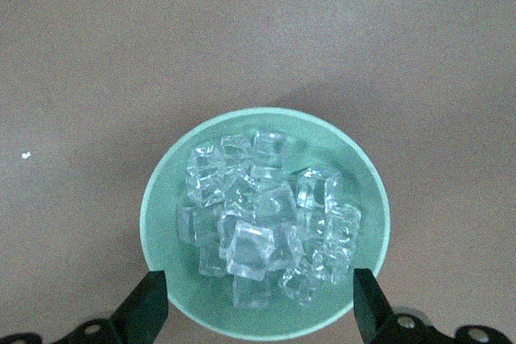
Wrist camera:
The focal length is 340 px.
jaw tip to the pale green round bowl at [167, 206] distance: 3 inches
